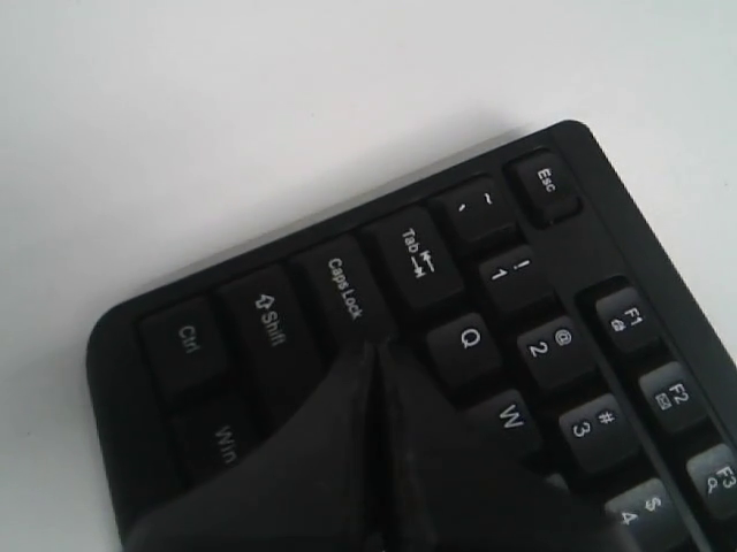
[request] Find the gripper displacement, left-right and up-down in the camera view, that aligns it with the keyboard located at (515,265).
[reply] To aim the arm at the keyboard located at (515,265), jog it 3.4 centimeters right and 2.4 centimeters up.
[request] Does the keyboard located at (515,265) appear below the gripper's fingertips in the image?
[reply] No.
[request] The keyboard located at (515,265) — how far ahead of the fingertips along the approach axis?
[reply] Projected onto the approach axis, the distance from the fingertips to the keyboard located at (515,265) comes to 2.5 centimeters.
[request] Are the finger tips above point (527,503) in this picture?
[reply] Yes.
